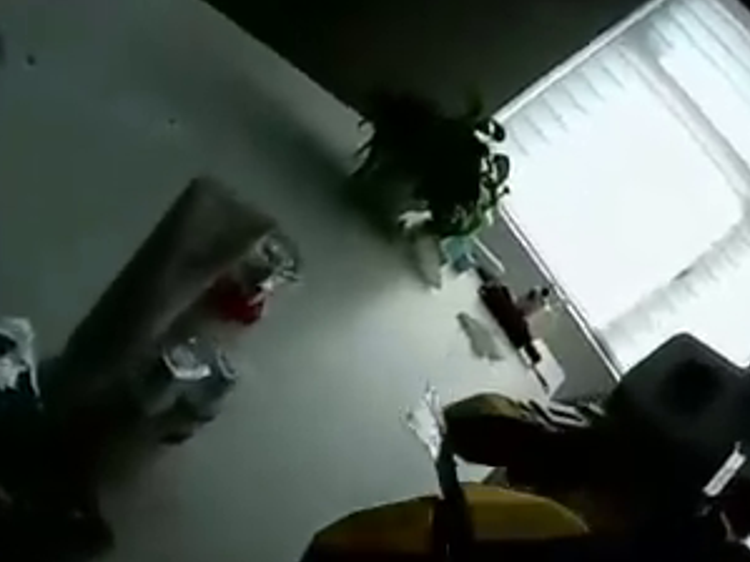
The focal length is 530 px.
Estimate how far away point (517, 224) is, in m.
2.640
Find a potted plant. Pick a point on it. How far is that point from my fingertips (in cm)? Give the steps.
Where the fingertips would meet: at (428, 451), depth ≈ 12.4 cm
Potted plant: at (432, 176), depth ≈ 110.6 cm
Ahead = object depth − fingertip depth = 110.6 − 12.4 = 98.2 cm
Right of the fingertips ≈ -1.0 cm
Down from the fingertips ≈ -19.7 cm
Total distance = √(ahead² + right² + down²) = √(98.2² + (-1.0)² + (-19.7)²) = 100.2 cm
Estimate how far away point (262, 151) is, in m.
0.831
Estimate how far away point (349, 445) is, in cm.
51.5
